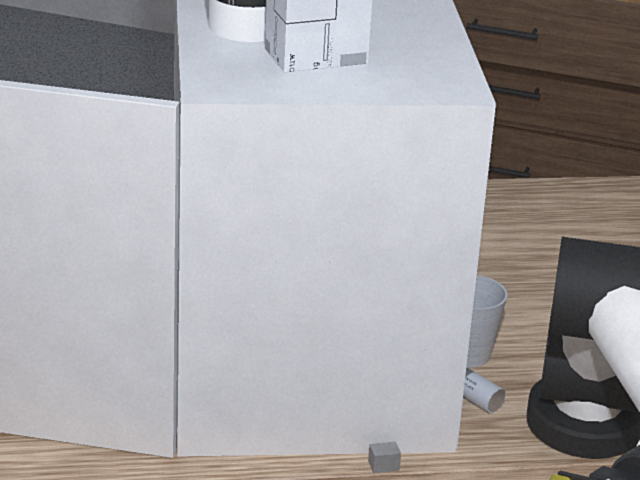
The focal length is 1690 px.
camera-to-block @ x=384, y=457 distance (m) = 1.90
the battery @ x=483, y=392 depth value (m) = 2.01
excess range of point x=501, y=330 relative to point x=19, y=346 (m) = 0.31
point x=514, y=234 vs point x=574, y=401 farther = point x=514, y=234
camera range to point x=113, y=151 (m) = 1.73
